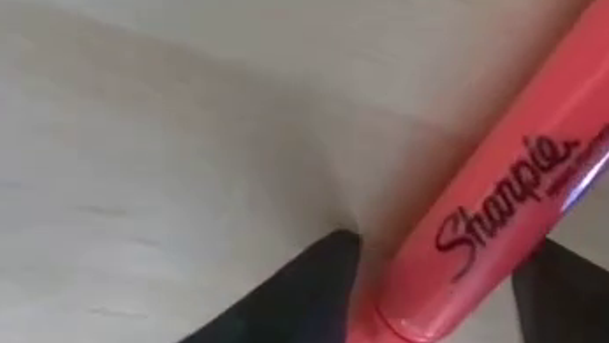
| the orange highlighter @ [597, 120] range from camera | 7 centimetres |
| depth at the point at [113, 171] | 8 centimetres |
| the point at [396, 259]/the point at [340, 6] closer to camera | the point at [340, 6] |
| distance from the point at [113, 171] to the orange highlighter @ [597, 120] | 6 centimetres |
| the point at [268, 331] depth (from camera) | 7 centimetres |
